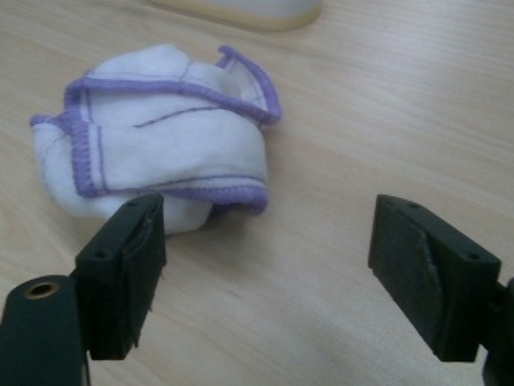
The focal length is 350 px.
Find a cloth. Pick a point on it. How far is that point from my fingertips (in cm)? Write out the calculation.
Where the fingertips would meet: pixel (263, 213), depth ≈ 11.2 cm
Cloth: pixel (161, 137), depth ≈ 14.4 cm
Ahead = object depth − fingertip depth = 14.4 − 11.2 = 3.2 cm
Right of the fingertips ≈ -3.9 cm
Down from the fingertips ≈ -2.9 cm
Distance = √(ahead² + right² + down²) = √(3.2² + (-3.9)² + (-2.9)²) = 5.8 cm
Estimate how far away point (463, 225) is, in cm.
15.5
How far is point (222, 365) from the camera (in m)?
0.14
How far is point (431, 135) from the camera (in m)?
0.19
